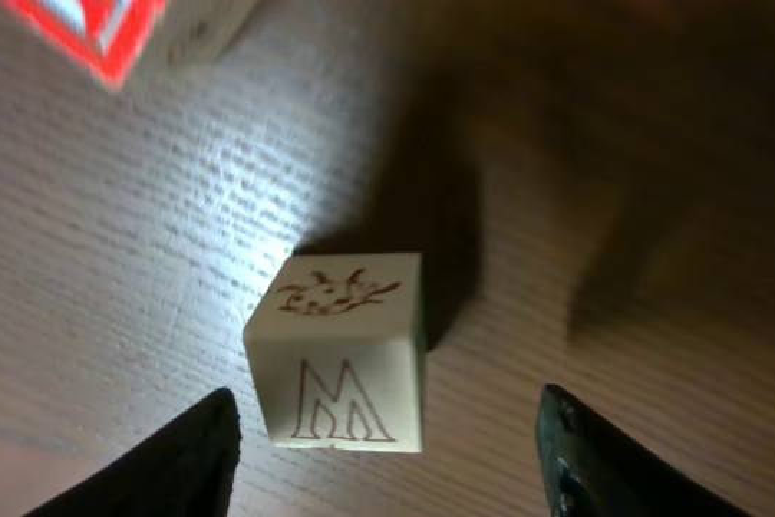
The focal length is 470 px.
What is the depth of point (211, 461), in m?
0.082
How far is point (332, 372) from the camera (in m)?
0.083
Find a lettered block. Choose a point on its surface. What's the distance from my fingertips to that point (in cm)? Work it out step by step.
Where the fingertips would meet: pixel (378, 427), depth: about 9.5 cm
Lettered block: pixel (333, 339), depth: about 8.1 cm
Forward = object depth - fingertip depth = 8.1 - 9.5 = -1.4 cm
Right of the fingertips: about -0.8 cm
Down from the fingertips: about -2.0 cm
Total distance = sqrt(forward^2 + right^2 + down^2) = sqrt((-1.4)^2 + (-0.8)^2 + (-2.0)^2) = 2.6 cm
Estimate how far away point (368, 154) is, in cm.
9.6
